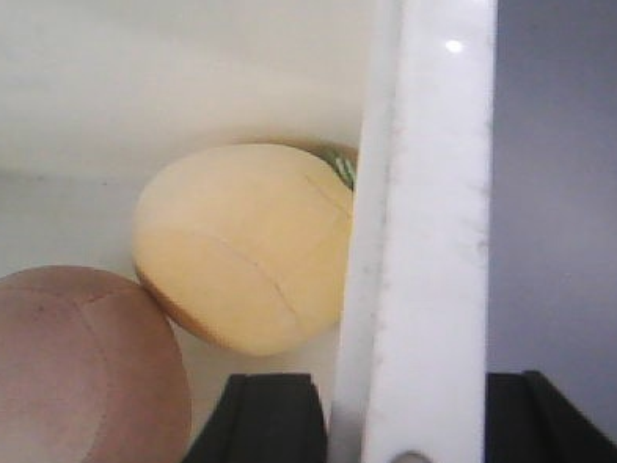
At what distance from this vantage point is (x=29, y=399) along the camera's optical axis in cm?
25.2

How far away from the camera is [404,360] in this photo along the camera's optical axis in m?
0.095

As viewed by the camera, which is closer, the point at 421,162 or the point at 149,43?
the point at 421,162

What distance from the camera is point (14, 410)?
0.252 m

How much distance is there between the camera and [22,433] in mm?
251

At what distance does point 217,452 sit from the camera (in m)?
0.099

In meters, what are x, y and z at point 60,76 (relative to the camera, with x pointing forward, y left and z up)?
(0.265, 0.081, 0.051)

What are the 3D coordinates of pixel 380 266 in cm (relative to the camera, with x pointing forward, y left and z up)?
(10.1, -0.9, -0.5)

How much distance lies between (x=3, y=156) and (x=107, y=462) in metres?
0.162

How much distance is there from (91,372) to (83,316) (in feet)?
0.063

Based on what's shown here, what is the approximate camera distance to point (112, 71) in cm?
25.6

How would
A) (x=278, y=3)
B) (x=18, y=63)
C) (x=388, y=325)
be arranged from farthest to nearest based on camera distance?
(x=18, y=63), (x=278, y=3), (x=388, y=325)

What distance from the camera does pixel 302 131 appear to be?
0.287 meters

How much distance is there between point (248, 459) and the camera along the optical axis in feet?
0.317

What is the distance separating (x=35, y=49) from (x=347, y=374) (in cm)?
18.2

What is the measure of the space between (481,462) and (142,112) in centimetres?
22.6

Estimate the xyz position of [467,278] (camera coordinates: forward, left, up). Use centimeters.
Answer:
(10.0, -2.1, -0.6)

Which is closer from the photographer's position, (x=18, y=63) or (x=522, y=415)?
(x=522, y=415)

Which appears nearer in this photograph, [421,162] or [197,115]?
[421,162]

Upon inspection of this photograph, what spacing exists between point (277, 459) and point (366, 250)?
0.030 metres

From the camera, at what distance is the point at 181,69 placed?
0.251 meters

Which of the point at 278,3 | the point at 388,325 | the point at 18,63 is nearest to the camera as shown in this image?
the point at 388,325

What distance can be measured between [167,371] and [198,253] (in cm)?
4.2
